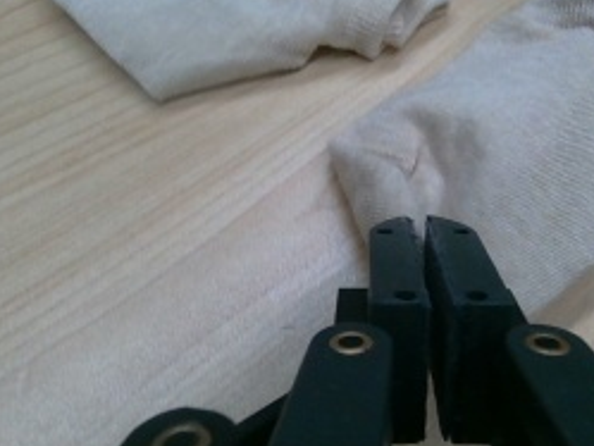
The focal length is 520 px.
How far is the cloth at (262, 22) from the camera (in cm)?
16.3
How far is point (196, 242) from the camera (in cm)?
12.9
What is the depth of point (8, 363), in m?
0.111
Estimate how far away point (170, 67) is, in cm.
15.4
